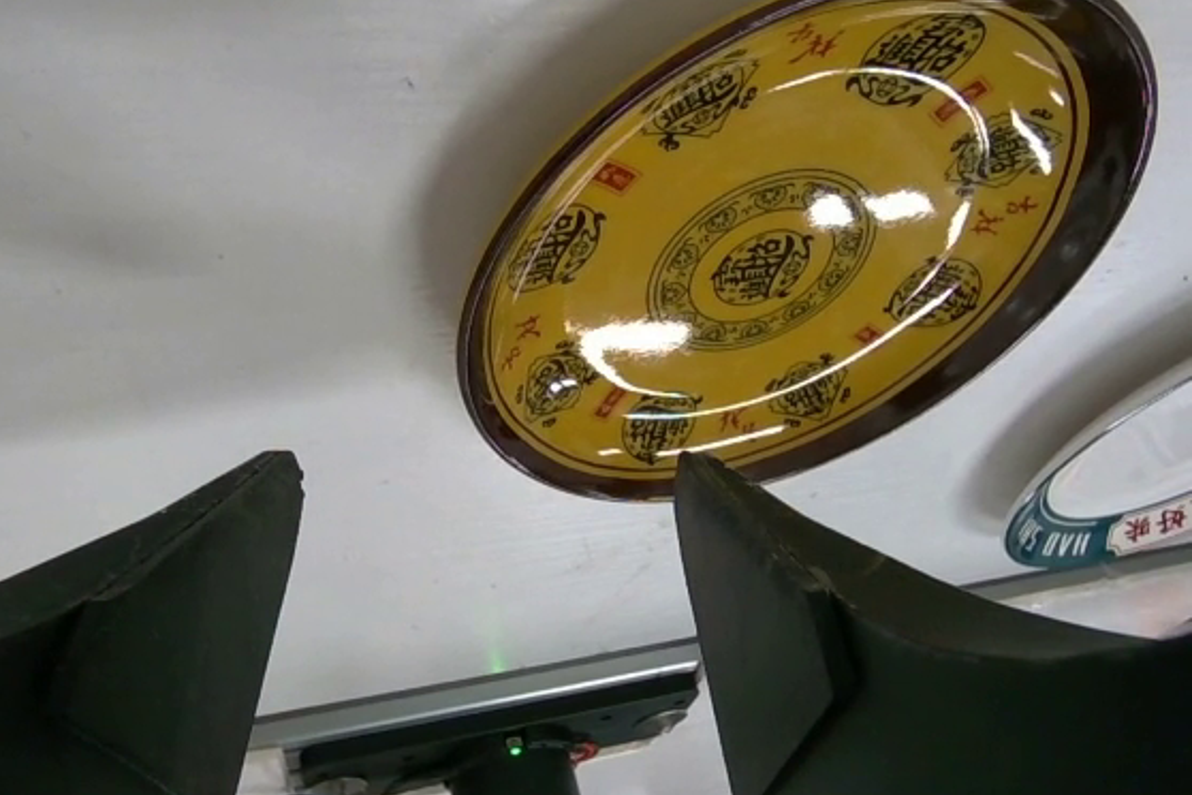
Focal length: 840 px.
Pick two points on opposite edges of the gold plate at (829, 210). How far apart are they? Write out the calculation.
Real span ≈ 14.3 cm
Edge pixels: (489, 439), (1124, 15)
Span in pixels = sqrt((1124 - 489)^2 + (439 - 15)^2) = 764 px
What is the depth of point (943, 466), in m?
0.304
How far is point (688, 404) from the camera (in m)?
0.220
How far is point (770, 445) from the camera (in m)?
0.234
